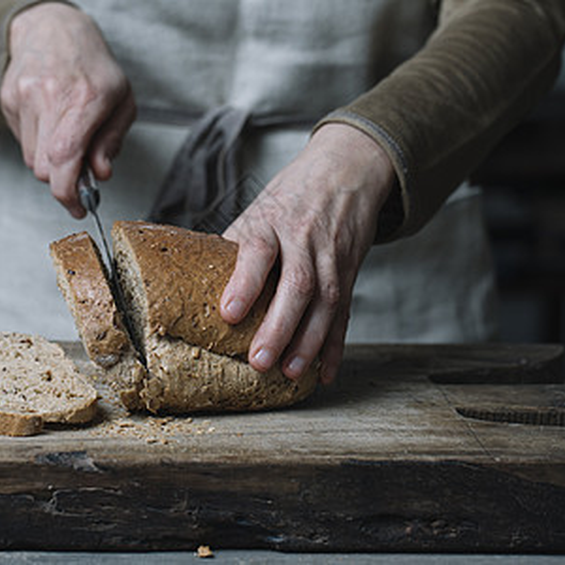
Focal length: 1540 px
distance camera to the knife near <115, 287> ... 43 in
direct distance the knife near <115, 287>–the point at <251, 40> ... 11 in
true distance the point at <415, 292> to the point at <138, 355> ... 14 in
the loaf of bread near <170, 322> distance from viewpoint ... 40 in
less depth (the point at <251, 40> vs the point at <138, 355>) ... The point at <138, 355>
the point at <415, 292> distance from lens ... 51 in
